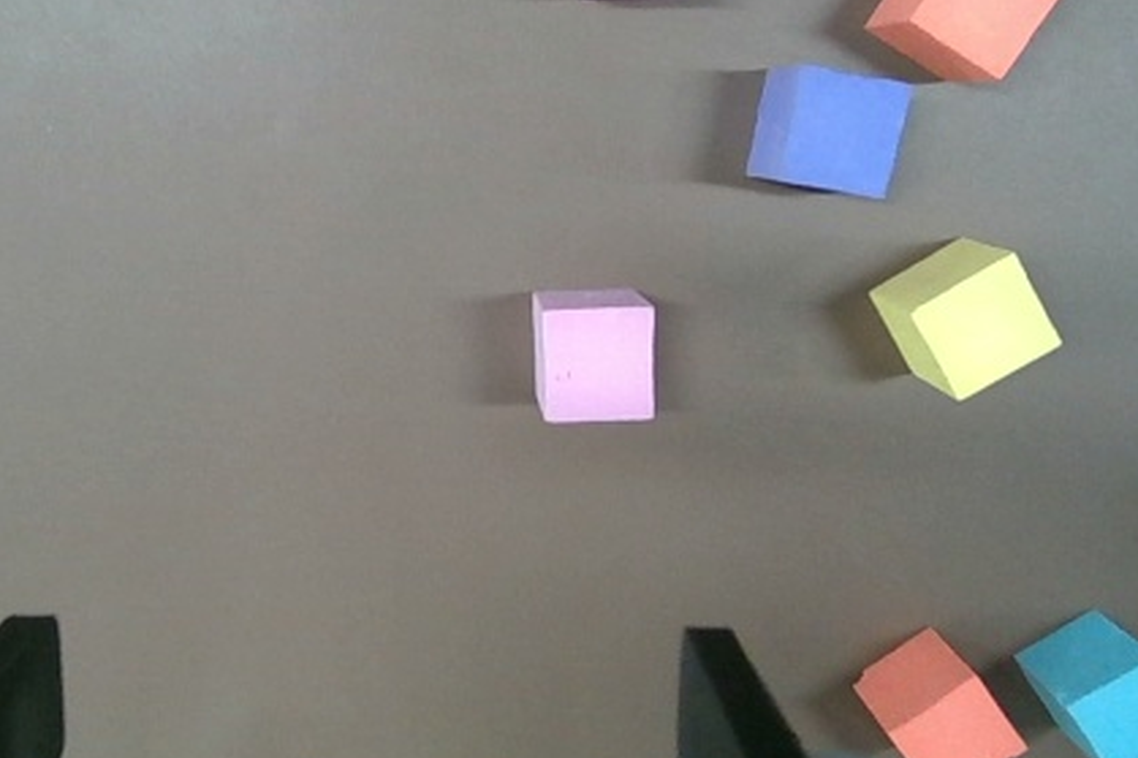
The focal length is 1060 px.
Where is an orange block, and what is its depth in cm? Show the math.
Pixel: (938, 713)
Edges: (894, 746), (981, 686)
Size in the image = sqrt((981 - 894)**2 + (746 - 686)**2) = 106 px
True size ~ 6.1 cm
Depth = focal length * true size / size in the image = 1060 * 6.1 / 106 = 61.0 cm
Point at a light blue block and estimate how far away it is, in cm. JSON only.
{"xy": [1109, 691], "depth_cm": 60.6}
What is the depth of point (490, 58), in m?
0.601
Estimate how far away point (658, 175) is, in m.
0.613
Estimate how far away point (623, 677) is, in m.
0.669
